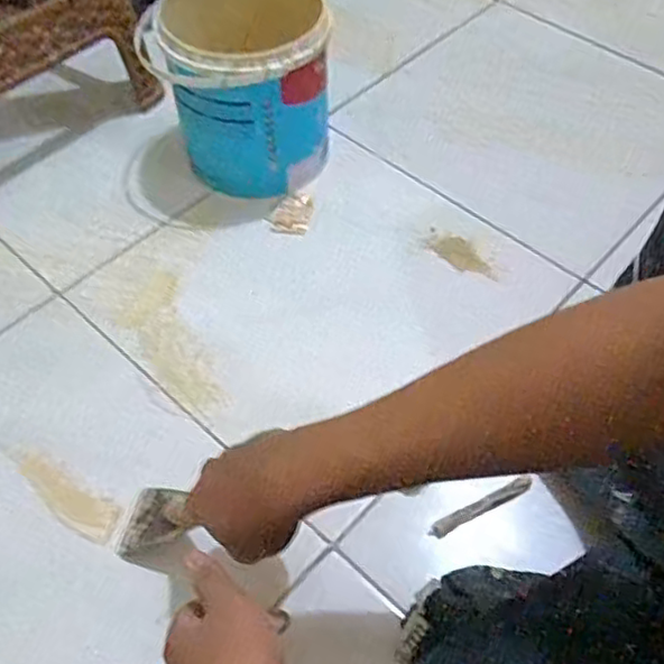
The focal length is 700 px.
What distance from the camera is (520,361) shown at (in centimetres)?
39.7

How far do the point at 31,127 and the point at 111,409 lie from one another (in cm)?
44.4

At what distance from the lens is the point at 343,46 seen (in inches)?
53.26

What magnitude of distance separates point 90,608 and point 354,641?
8.54 inches

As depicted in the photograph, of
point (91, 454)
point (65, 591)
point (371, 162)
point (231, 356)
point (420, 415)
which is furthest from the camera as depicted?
point (371, 162)

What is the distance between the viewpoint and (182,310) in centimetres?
75.5

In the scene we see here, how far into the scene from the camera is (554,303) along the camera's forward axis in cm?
76.3

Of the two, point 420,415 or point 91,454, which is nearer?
point 420,415

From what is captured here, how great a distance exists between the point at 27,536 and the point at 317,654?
268mm

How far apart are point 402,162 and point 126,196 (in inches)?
13.58

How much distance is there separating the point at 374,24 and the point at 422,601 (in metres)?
1.065

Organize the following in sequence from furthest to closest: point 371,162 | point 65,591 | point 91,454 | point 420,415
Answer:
point 371,162 > point 91,454 > point 65,591 > point 420,415

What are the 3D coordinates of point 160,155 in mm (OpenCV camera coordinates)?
(-211, -218, 876)

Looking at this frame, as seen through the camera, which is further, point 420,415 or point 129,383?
point 129,383

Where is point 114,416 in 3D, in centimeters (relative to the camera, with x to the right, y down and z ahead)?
(-20.7, 8.1, 67.6)

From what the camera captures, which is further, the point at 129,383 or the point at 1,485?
the point at 129,383

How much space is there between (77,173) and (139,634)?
0.550 meters

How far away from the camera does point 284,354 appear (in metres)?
0.723

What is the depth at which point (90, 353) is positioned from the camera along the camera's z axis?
717 mm

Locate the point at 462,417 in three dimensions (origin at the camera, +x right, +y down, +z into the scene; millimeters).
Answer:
(76, 50, 407)

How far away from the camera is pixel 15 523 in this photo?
615mm

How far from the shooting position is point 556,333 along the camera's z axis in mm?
388

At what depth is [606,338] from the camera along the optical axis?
0.378 metres
